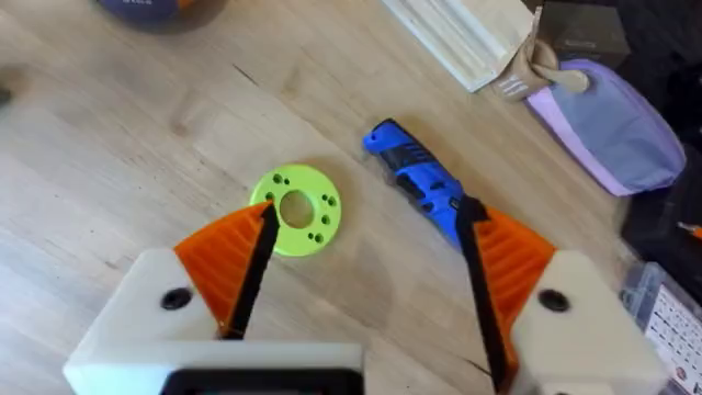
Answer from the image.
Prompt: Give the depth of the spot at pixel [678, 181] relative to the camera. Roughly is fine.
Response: Roughly 54 cm from the viewpoint.

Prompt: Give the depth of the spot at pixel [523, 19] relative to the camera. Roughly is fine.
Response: Roughly 49 cm from the viewpoint.

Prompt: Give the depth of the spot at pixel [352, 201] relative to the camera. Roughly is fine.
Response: Roughly 42 cm from the viewpoint.

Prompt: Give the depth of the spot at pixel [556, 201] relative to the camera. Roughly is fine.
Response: Roughly 53 cm from the viewpoint.

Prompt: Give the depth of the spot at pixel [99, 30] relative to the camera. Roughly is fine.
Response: Roughly 36 cm from the viewpoint.

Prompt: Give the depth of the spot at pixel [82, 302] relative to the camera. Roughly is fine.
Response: Roughly 32 cm from the viewpoint.

